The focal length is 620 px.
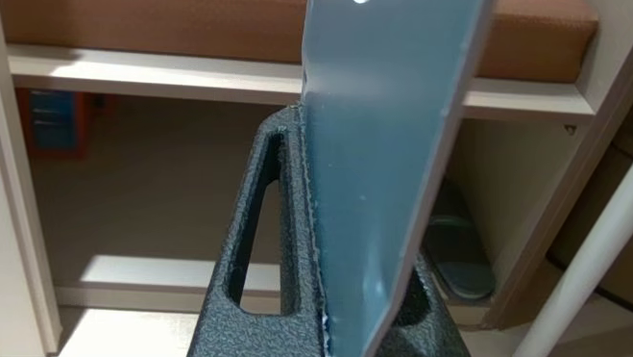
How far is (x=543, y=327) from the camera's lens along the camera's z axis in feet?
2.952

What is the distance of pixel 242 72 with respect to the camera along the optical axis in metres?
0.708

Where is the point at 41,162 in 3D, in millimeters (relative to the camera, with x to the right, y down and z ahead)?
(-488, -29, 1050)

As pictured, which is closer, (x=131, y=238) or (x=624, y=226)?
(x=624, y=226)

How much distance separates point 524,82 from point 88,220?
26.78 inches

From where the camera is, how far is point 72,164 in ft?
3.481

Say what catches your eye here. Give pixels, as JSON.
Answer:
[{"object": "sign", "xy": [387, 104]}]

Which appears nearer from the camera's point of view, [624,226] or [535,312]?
[624,226]

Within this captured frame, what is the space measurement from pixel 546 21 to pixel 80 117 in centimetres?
72.2

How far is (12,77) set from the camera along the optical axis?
603 mm

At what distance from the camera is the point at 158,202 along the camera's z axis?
40.82 inches

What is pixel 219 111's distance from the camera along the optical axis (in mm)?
1233

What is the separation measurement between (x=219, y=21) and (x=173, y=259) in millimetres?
427

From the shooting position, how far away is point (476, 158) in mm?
1046

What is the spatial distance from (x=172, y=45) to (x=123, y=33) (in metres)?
0.057

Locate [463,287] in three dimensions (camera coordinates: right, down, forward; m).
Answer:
(0.215, 0.161, 0.958)

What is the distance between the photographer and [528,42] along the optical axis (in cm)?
74.5

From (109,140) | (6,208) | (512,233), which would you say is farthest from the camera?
(109,140)
